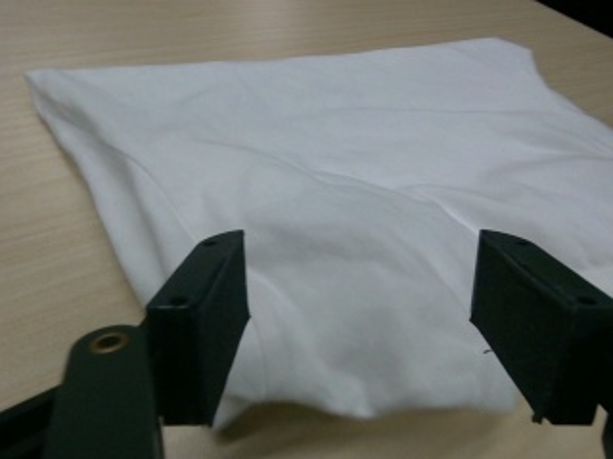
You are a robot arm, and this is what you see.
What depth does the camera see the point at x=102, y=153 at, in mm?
204 mm

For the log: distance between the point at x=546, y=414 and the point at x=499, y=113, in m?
0.250 m

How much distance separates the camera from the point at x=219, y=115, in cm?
23.7 cm

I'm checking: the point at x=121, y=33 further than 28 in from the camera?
No

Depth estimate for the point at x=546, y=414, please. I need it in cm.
7.2 cm

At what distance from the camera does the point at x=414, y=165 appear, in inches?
9.0 in

